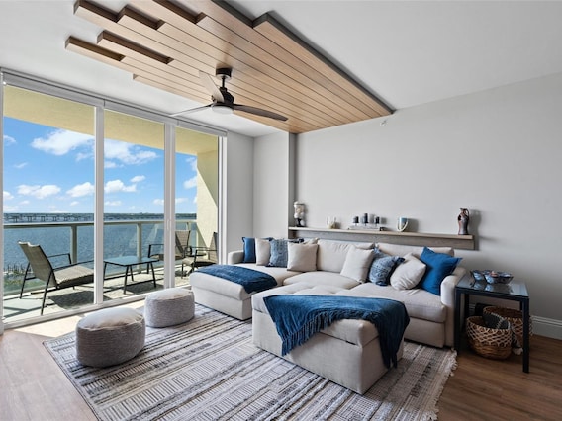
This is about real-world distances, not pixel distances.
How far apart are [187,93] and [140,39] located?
117 centimetres

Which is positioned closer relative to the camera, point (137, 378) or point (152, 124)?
point (137, 378)

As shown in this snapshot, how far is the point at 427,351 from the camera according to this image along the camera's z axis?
2670 mm

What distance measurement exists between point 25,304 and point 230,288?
2.35 metres

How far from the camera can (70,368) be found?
97.4 inches

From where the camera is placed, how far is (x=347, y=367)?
6.82 ft

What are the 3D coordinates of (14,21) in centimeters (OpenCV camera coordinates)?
(-209, -149, 242)

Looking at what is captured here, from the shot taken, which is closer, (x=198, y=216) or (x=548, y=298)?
(x=548, y=298)

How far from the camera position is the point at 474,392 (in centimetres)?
206

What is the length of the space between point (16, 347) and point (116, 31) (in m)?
2.98

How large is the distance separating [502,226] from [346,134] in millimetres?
2460

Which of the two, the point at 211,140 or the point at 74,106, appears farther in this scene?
the point at 211,140

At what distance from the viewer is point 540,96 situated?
3053 millimetres

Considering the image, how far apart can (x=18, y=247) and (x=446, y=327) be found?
4.60 m

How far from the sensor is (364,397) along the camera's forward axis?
79.2 inches

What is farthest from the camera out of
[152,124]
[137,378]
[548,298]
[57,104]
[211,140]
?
[211,140]

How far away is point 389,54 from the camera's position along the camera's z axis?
2714 mm

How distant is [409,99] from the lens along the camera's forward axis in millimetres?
3738

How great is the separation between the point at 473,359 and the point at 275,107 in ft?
11.7

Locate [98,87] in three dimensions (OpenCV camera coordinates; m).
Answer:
(-2.18, -1.48, 3.65)

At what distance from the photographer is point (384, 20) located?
7.29 ft

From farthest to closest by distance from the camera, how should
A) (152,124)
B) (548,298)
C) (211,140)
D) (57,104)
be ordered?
(211,140)
(152,124)
(57,104)
(548,298)

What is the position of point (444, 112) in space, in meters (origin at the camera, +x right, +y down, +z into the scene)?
(2.09, -1.25, 3.68)
